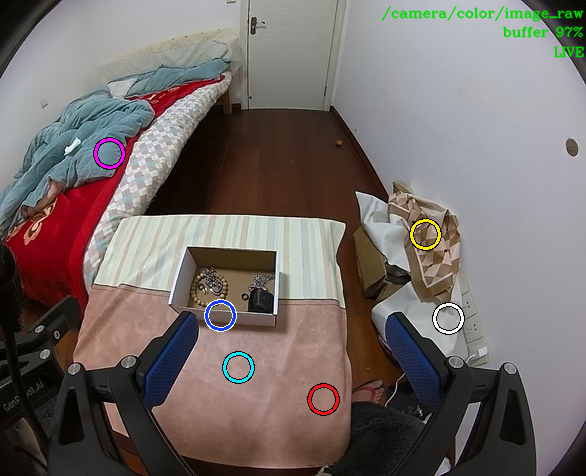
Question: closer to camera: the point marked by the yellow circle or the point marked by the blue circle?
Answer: The point marked by the blue circle

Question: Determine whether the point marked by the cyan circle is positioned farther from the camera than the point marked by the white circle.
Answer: No

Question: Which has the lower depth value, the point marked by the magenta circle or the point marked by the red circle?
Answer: The point marked by the red circle

